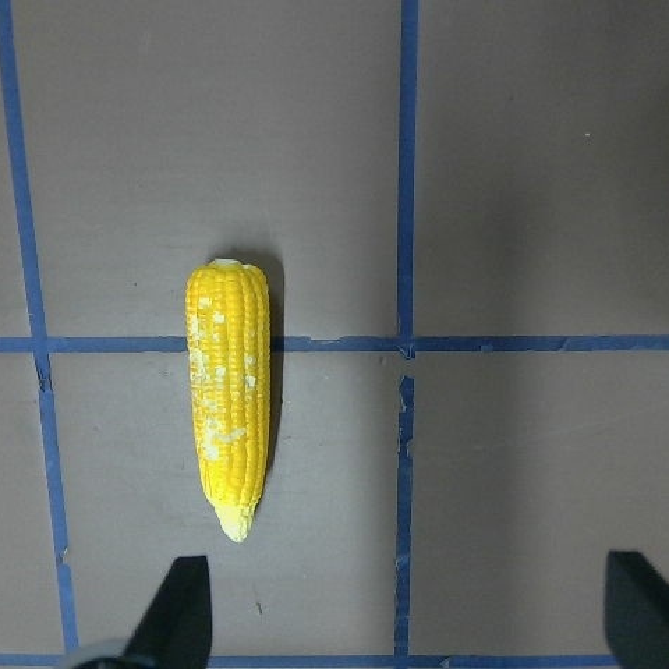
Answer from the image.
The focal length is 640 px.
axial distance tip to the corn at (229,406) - 232 mm
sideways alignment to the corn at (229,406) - left by 87 mm
